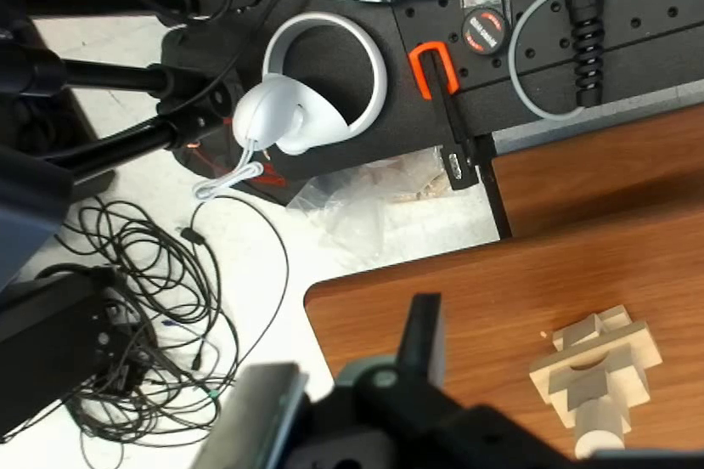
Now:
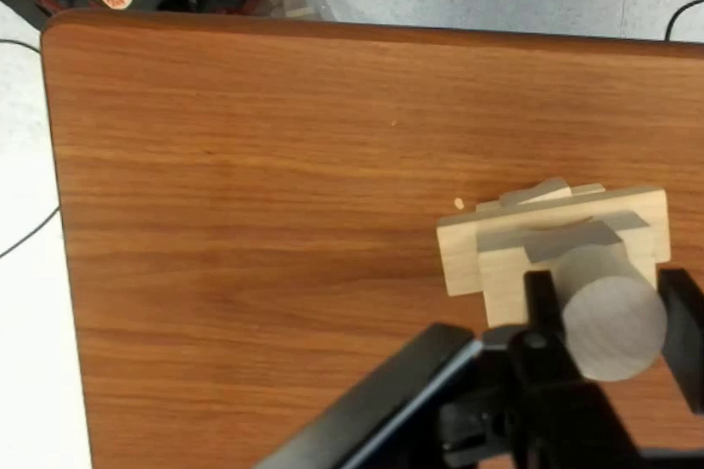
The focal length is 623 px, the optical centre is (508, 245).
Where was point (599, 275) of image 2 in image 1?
[590, 428]
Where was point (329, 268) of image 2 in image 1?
[482, 385]
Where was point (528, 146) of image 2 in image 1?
[573, 294]
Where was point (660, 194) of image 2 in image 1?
[645, 329]
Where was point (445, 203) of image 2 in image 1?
[535, 335]
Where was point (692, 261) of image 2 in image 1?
[696, 332]
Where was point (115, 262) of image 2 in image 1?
hidden
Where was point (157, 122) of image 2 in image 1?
[371, 333]
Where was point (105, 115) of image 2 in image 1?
[345, 336]
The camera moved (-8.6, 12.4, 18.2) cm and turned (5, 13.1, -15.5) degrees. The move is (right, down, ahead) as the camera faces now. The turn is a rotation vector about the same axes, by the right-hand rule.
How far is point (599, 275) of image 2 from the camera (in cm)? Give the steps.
Same point in image 1: (590, 428)
Lens distortion: small
Without the rotation = (590, 428) rotated by (-5, -13.1, 15.5) degrees = (387, 486)
Shift in x = 387 − 599 = -212 px
Pixels from centre = 387 − 508 = -121 px
Depth = (focal length × move right − pixels from centre × move ahead) / shift = (623 × (-8.6) − (-121) × 18.2) / (-212) = (-5357.8 − (-2202.2)) / (-212) = -3155.6 / (-212) = 14.9 cm
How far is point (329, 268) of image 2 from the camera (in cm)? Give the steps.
Same point in image 1: (482, 385)
Lens distortion: small
Without the rotation = (482, 385) rotated by (-5, -13.1, 15.5) degrees = (287, 418)
Shift in y = 418 − 268 = 150 px
Pixels from centre = 418 − 245 = 173 px
Depth = (focal length × move down − pixels from centre × move ahead) / shift = (623 × 12.4 − 173 × 18.2) / 150 = (7725.2 − 3148.6) / 150 = 4576.6 / 150 = 30.5 cm
